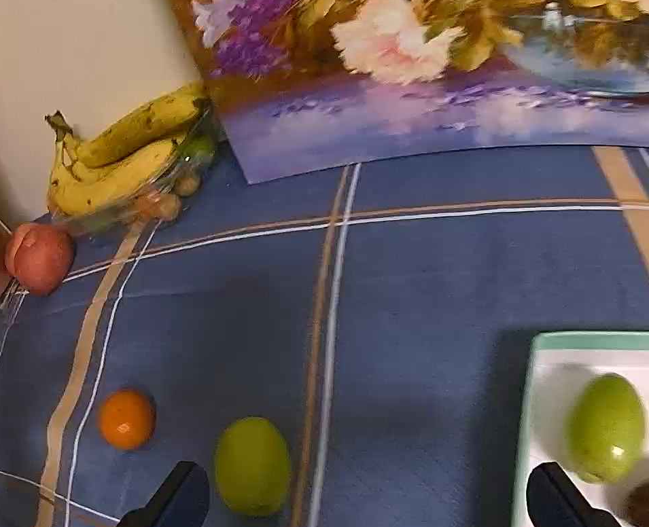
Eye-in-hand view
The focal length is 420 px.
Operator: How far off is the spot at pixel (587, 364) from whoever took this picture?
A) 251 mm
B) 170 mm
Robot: B
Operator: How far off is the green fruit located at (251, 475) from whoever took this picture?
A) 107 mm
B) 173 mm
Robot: B
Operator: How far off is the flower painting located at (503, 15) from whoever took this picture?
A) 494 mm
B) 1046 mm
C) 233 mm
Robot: C
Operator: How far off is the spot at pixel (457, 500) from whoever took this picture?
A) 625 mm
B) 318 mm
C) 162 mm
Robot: C
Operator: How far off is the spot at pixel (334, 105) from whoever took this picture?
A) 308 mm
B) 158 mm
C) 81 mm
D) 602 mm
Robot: A
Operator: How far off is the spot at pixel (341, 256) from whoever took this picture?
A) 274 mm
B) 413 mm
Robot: A
